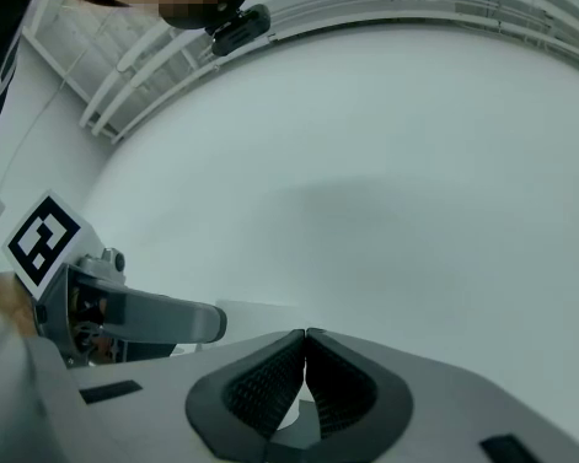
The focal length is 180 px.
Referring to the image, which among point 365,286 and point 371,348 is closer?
point 371,348

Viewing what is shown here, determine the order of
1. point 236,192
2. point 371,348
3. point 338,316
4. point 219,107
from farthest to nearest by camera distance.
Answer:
point 219,107 > point 236,192 > point 338,316 > point 371,348

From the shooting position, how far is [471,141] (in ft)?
0.649

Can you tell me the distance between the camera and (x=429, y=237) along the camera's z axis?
0.180 m

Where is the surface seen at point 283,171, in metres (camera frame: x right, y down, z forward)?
(-0.011, -0.103, 0.310)

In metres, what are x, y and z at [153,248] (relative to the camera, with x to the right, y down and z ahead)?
(-0.309, 0.038, 0.377)

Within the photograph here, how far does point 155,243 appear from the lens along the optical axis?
1.246ft

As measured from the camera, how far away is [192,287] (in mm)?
283

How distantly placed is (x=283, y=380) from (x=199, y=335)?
0.063m

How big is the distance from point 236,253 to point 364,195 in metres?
0.201

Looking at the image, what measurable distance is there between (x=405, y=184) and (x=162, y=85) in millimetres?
1879

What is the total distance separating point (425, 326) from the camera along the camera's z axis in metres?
0.147

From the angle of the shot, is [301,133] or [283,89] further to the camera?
[283,89]

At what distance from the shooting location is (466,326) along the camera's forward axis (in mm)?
128

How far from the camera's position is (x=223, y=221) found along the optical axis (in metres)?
0.316

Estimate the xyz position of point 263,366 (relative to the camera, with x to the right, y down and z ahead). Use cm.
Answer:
(-1.1, 5.3, 6.4)

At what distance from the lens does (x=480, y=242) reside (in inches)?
5.97

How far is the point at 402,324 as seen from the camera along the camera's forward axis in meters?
0.157

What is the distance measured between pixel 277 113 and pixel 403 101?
0.943ft

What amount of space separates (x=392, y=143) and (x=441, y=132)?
0.303 feet

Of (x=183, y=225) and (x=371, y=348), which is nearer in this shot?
(x=371, y=348)

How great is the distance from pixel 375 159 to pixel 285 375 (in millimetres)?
283

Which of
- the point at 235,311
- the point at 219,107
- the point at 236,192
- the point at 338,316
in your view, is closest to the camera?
the point at 338,316
